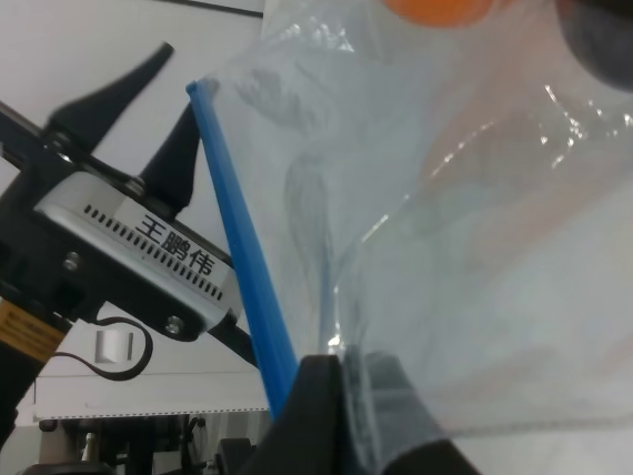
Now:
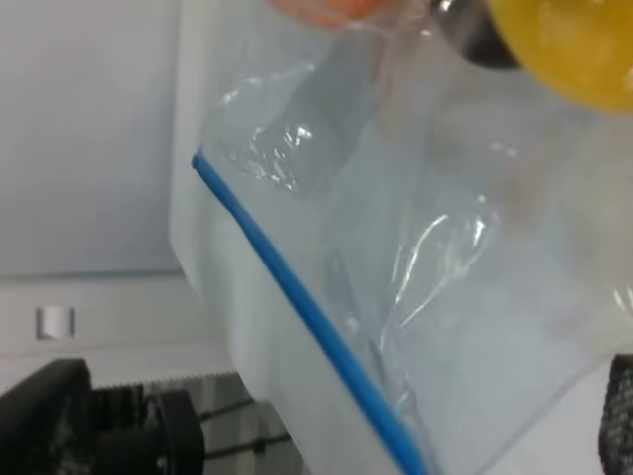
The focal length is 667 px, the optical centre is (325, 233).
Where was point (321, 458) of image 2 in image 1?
out of view
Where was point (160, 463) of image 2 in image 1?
out of view
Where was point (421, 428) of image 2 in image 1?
out of view
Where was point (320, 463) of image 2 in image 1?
out of view
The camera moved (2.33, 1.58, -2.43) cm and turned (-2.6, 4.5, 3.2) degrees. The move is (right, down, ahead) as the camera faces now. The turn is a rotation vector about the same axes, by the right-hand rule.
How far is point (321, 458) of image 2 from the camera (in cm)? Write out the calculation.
In image 1: out of view, so can't triangulate
Depth: about 43.4 cm
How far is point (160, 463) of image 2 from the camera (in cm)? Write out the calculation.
In image 1: out of view, so can't triangulate
Depth: about 58.7 cm
